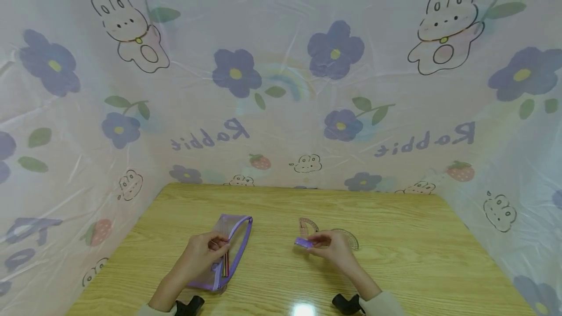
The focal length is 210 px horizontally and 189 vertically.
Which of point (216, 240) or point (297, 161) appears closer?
point (216, 240)

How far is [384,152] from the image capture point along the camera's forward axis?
588 millimetres

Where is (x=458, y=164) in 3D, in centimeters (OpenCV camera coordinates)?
(53.1, 2.3, 60.9)

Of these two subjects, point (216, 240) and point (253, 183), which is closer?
point (216, 240)

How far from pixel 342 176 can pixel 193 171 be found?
0.517 meters

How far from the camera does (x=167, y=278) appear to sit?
0.387 m

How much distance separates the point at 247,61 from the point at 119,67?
295mm

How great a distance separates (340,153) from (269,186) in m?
0.298

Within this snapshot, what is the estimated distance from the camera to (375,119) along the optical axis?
0.525 metres

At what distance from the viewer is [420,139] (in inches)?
22.37

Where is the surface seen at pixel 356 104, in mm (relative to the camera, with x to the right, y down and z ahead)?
(189, -143, 501)

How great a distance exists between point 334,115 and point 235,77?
26.8cm

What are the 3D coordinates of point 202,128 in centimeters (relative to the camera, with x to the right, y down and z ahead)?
(-21.9, -9.1, 57.9)

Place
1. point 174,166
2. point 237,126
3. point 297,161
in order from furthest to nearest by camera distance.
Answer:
1. point 174,166
2. point 297,161
3. point 237,126

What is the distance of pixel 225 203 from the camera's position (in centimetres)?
69.0

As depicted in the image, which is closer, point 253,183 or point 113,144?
point 113,144

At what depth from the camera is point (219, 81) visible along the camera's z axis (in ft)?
1.599

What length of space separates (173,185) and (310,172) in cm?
50.3

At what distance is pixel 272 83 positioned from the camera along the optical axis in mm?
475

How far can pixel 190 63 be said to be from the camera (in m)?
0.459

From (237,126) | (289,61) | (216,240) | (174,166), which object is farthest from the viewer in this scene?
(174,166)

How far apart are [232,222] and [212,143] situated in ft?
0.901

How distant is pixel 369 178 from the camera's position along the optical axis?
0.682 meters
